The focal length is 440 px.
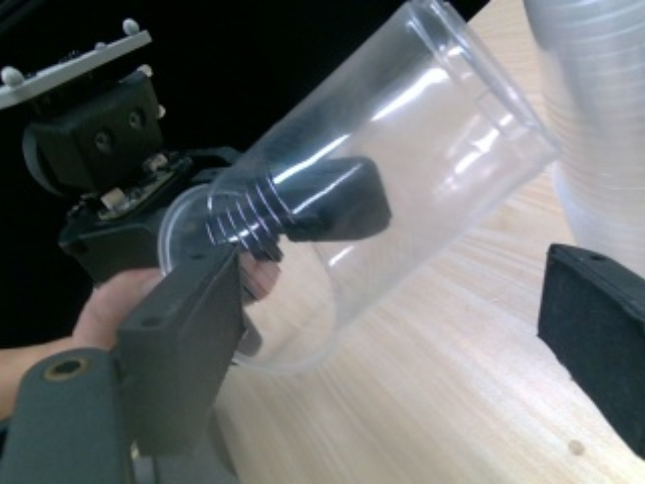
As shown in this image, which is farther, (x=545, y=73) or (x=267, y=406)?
(x=267, y=406)

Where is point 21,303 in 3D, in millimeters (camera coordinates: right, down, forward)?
(-619, 127, 938)

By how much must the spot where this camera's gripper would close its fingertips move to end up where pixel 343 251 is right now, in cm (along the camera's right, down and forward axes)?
(-0.9, -0.5, 3.6)

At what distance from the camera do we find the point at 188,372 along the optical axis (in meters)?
0.073

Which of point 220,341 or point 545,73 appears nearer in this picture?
point 220,341

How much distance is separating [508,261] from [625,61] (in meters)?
0.177

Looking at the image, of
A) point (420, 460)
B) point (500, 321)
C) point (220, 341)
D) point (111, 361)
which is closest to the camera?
point (111, 361)

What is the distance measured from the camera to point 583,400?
0.193 m

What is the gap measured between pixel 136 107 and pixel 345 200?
108 mm

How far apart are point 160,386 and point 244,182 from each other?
0.091 metres

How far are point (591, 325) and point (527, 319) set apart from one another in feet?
0.560

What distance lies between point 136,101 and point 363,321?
0.202m

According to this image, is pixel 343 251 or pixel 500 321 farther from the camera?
pixel 500 321

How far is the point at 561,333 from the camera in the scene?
0.090m

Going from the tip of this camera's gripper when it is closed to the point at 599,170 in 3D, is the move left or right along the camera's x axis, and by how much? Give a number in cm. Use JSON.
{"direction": "right", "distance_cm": 7.3}

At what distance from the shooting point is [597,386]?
0.079 metres

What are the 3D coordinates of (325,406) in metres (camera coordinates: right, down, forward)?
(0.002, 0.107, 0.284)

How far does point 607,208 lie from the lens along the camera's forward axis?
0.461 feet

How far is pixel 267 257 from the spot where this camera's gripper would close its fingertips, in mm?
50

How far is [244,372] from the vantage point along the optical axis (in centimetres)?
35.7

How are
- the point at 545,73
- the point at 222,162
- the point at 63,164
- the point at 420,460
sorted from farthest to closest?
the point at 420,460
the point at 222,162
the point at 63,164
the point at 545,73

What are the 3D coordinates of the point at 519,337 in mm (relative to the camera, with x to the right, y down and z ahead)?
(108, 52, 232)

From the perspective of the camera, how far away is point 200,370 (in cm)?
7.8

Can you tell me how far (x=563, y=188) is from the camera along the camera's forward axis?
0.162m

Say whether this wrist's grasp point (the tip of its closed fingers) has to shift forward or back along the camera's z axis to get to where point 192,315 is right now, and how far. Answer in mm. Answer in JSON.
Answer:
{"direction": "back", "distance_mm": 37}

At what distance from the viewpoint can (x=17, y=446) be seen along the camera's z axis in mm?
53
